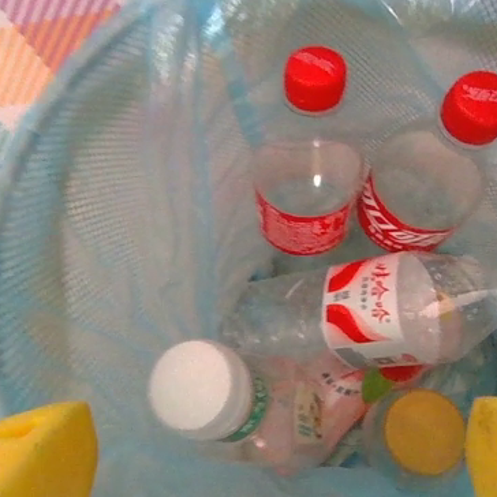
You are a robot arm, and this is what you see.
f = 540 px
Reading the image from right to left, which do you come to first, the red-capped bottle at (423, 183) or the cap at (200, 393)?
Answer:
the red-capped bottle
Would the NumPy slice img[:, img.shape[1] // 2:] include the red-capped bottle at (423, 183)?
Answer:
yes
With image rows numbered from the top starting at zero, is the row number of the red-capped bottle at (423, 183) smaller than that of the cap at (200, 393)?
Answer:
yes
